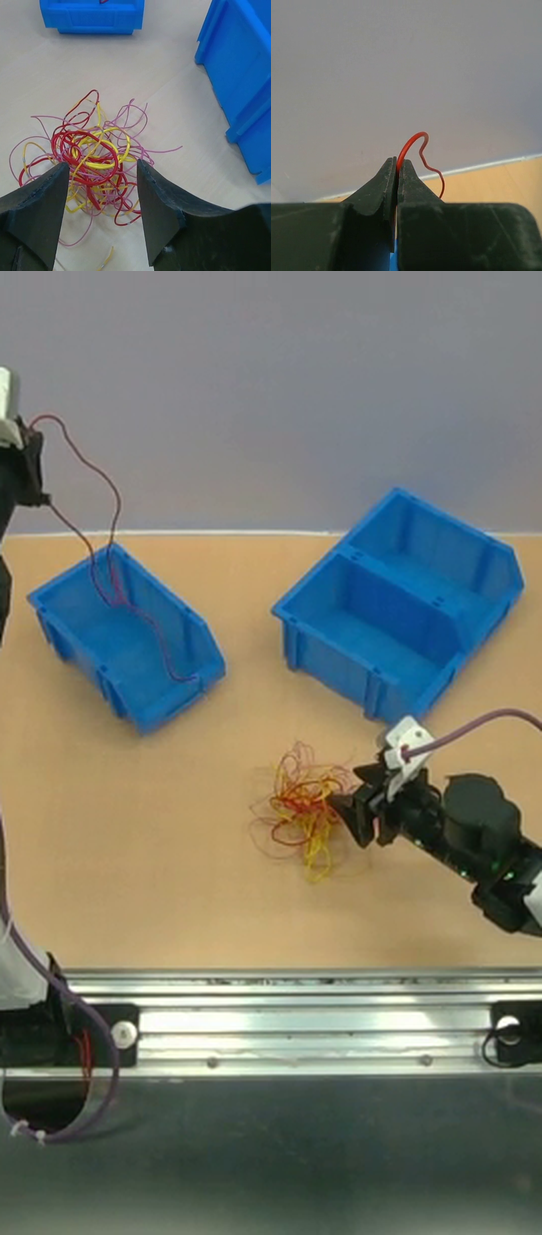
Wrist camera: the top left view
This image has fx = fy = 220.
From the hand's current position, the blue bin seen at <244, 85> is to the right.
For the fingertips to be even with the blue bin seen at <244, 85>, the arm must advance one hundred fifteen millimetres.
